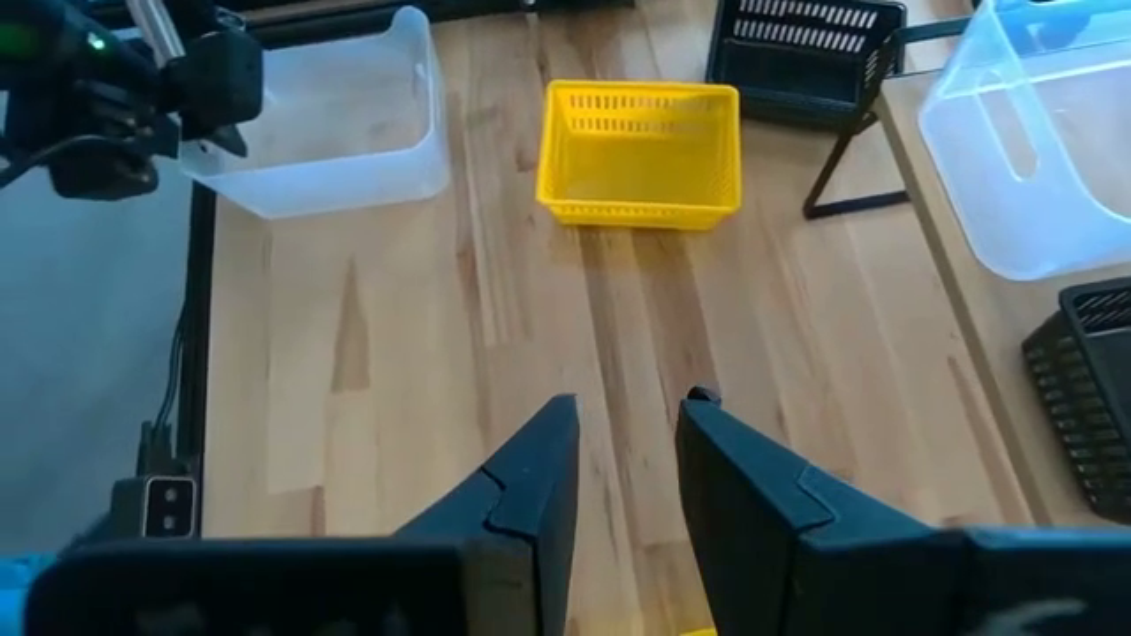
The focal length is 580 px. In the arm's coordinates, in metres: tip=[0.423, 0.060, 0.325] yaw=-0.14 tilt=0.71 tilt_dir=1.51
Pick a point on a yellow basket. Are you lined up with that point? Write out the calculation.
Yellow basket: pixel (642, 158)
Going straight down, the gripper lands at: (622, 499)
Error right in the picture ≈ 0.024 m
Error up in the picture ≈ 0.283 m
Picture right, in the arm's axes = (cos(yaw), sin(yaw)) = (cos(-0.14), sin(-0.14)) = (0.990, -0.140)
Picture up, in the arm's axes = (-sin(yaw), cos(yaw)) = (0.140, 0.990)
Move = error right · picture right + error up · picture up = 0.024 · (0.990, -0.140) + 0.283 · (0.140, 0.990) = (0.063, 0.277) m
Goal = tip + move = (0.423, 0.060) + (0.063, 0.277) = (0.486, 0.337) m
Distance to move = √(0.063² + 0.277²) = 0.284 m
Lined up (within 0.02 m)? 0.284 ≥ 0.02, so no
